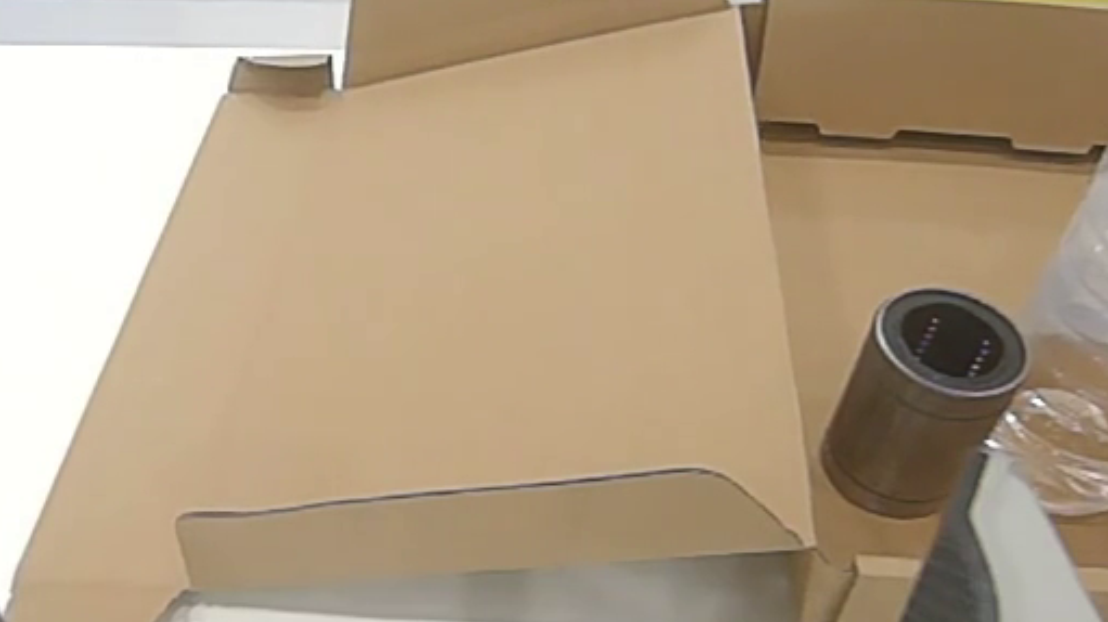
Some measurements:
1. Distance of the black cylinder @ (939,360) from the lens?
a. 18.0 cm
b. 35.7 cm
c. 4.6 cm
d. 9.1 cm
b
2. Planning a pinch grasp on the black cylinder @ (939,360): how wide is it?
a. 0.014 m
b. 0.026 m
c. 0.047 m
c
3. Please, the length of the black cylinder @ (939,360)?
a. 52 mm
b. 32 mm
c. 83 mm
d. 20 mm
c
